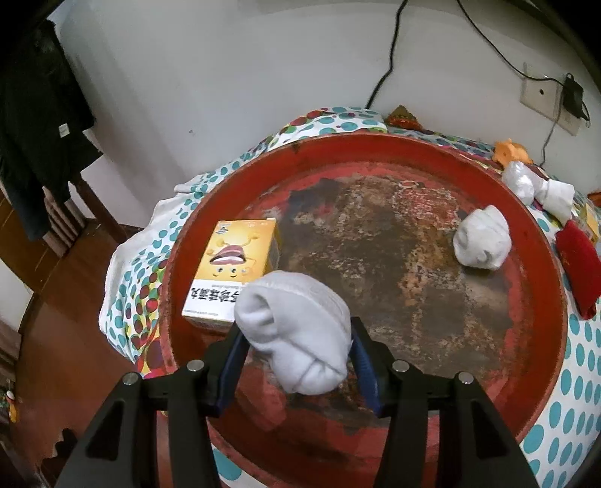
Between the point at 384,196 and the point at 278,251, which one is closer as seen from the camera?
the point at 278,251

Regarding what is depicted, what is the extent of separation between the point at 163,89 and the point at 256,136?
1.008 feet

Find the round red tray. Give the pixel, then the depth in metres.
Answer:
[376,143], 0.236 metres

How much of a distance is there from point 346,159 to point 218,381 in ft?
0.856

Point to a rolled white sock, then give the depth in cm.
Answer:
(301, 312), 8.6 cm

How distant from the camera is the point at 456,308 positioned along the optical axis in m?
0.137

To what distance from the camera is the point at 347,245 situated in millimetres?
187

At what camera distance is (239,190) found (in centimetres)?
22.2

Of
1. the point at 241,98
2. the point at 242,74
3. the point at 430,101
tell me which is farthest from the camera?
the point at 241,98

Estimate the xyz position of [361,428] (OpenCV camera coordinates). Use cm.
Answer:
(3.7, 9.8, 10.3)

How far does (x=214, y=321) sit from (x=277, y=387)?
0.187 feet

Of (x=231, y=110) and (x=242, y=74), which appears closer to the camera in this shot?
(x=242, y=74)

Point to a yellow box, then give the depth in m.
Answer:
[233, 263], 0.152 m

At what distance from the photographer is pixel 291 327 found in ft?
0.279

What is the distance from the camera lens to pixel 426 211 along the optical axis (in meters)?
0.197

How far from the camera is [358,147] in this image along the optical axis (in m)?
0.243

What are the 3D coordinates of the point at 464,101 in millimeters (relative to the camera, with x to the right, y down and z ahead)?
(287, -269, 242)

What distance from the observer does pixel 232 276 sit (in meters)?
0.146

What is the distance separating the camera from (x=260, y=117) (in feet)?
1.392

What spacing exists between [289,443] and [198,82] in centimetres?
61.9
